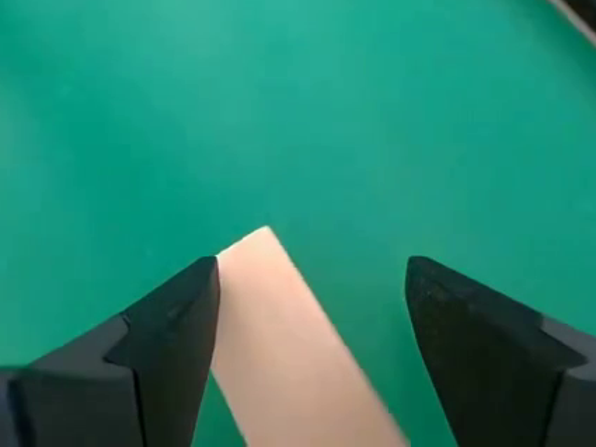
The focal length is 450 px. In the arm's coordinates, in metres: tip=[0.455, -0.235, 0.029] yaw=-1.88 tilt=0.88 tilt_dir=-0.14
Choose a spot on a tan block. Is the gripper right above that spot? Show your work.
Tan block: at (293, 342)
Spot straight below the gripper: (319, 298)
Gap right in the image ≈ -0.008 m
Gap up in the image ≈ -0.012 m
Image right, in the arm's axes = (cos(yaw), sin(yaw)) = (cos(-1.88), sin(-1.88)) = (-0.304, -0.953)
Image up, in the arm's axes = (-sin(yaw), cos(yaw)) = (0.953, -0.304)
Move = gap right * image right + gap up * image up = -0.008 * (-0.304, -0.953) + (-0.012) * (0.953, -0.304) = (-0.009, 0.011) m
Target = tip + move = (0.455, -0.235) + (-0.009, 0.011) = (0.446, -0.224) m
Length of the move = sqrt((-0.009)^2 + 0.011^2) = 0.014 m
Lined up (within 0.02 m)? 0.014 < 0.02, so yes
